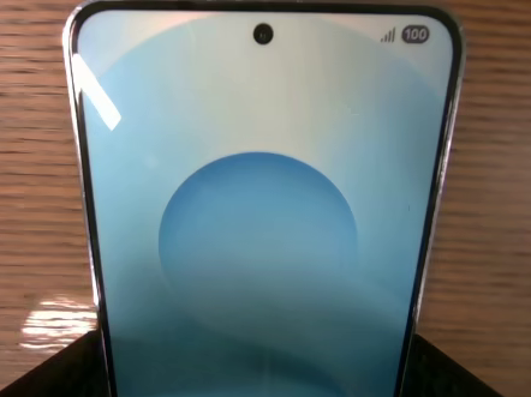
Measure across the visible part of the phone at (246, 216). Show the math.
True size ≈ 7.3 cm
Endpoints: (87, 216), (433, 216)
Size in the image = 433 - 87 = 346 px
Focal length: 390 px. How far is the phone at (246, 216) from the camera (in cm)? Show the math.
Depth = focal length × true size / size in the image = 390 × 7.3 / 346 = 8.2 cm
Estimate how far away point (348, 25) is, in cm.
7.1
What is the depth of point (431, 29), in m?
0.072
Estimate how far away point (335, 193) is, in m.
0.080
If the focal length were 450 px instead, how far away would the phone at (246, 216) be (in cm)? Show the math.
Depth = focal length × true size / size in the image = 450 × 7.3 / 346 = 9.5 cm
